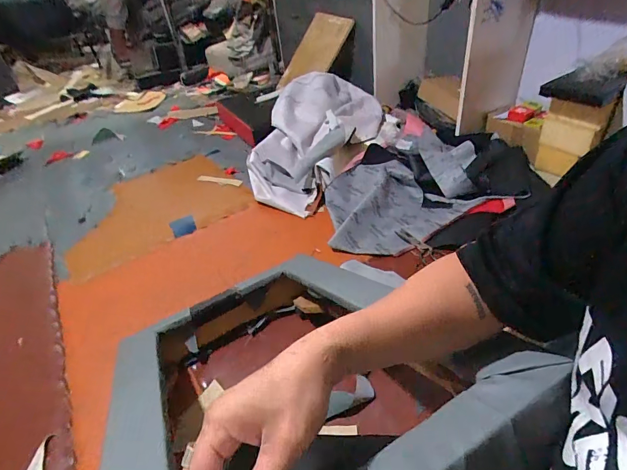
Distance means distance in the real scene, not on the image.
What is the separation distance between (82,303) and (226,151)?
76.5 cm

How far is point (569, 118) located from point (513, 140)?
25.8 centimetres

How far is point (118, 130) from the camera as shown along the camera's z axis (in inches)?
71.13

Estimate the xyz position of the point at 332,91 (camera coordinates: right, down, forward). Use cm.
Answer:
(7.2, -52.6, 143.0)

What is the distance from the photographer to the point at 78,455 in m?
0.710

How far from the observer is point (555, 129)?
1070mm

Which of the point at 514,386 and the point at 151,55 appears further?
the point at 151,55

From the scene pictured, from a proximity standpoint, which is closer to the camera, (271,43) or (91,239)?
(91,239)

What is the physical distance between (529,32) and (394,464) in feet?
4.949

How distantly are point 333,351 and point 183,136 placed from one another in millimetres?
1605

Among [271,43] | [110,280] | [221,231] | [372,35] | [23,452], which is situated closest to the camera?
[23,452]

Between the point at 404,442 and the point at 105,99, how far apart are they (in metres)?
2.285

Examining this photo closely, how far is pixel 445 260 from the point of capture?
37.5 cm

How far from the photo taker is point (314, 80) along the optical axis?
1.455 m

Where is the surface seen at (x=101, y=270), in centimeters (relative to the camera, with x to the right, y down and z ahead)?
(-59.0, 10.1, 109.6)

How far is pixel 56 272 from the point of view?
112.0 cm

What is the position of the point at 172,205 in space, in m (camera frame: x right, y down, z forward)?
(-0.451, -0.093, 1.257)

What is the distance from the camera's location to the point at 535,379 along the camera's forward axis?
0.333 meters

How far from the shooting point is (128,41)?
7.369ft

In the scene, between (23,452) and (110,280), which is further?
(110,280)

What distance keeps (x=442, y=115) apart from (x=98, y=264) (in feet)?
4.052

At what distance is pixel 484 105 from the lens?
139.1 centimetres

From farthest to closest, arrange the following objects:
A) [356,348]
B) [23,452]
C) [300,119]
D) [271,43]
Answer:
[271,43] → [300,119] → [23,452] → [356,348]
